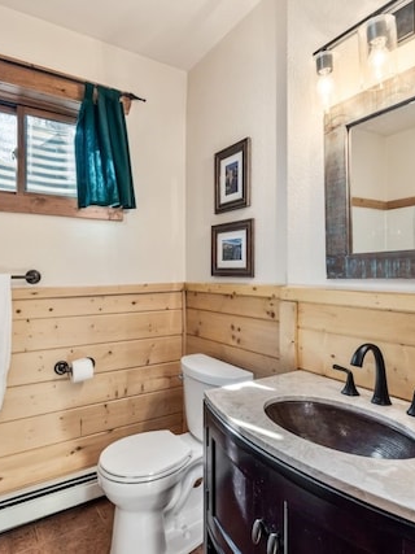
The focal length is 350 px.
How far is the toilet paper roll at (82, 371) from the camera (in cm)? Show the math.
Endpoints: (82, 357), (82, 382)
Real size ≈ 12.5 cm
Size in pixels = 382 - 357 = 25 px
Depth = focal length * real size / size in pixels = 350 * 12.5 / 25 = 175.0 cm
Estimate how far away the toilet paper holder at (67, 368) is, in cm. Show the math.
Endpoints: (53, 368), (95, 363)
Real size ≈ 22.3 cm
Size in pixels = sqrt((95 - 53)^2 + (368 - 363)^2) = 42 px
Depth = focal length * real size / size in pixels = 350 * 22.3 / 42 = 185.8 cm
